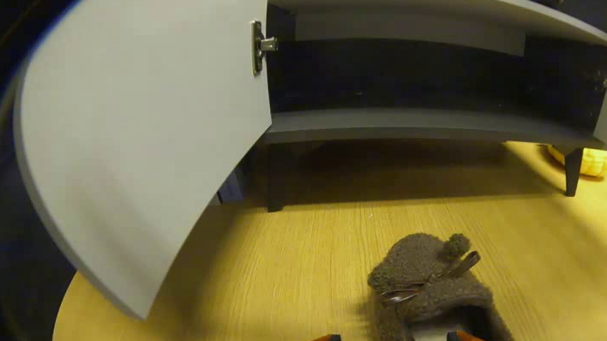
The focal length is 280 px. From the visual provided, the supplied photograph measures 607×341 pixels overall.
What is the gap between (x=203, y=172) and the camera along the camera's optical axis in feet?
0.589

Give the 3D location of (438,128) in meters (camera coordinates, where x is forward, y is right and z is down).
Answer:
(0.276, 0.146, -0.057)

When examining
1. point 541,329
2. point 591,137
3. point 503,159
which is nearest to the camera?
point 541,329

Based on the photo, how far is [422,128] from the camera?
27.9 centimetres

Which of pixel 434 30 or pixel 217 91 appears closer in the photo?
pixel 217 91

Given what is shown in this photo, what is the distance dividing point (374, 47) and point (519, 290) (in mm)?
510

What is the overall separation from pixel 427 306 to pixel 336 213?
0.221m

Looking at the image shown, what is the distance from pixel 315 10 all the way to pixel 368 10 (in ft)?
0.304

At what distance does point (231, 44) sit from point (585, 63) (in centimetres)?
47.7

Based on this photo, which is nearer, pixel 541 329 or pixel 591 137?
pixel 541 329

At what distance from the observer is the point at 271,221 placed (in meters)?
0.362

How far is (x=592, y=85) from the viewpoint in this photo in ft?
0.709

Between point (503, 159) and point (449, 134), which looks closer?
point (449, 134)

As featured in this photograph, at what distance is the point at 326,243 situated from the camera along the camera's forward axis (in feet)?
1.001

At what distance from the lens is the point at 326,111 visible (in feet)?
1.181

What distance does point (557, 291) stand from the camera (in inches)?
6.24

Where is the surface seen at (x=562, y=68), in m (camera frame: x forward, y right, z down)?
(0.284, 0.409, -0.234)

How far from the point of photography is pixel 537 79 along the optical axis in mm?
366

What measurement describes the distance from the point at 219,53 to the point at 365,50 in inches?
15.07

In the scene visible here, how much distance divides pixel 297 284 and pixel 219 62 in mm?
237

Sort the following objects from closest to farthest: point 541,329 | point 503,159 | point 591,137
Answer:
1. point 541,329
2. point 591,137
3. point 503,159

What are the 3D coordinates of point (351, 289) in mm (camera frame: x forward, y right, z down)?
(238, 41, 129)

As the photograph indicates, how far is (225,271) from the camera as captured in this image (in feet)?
0.959
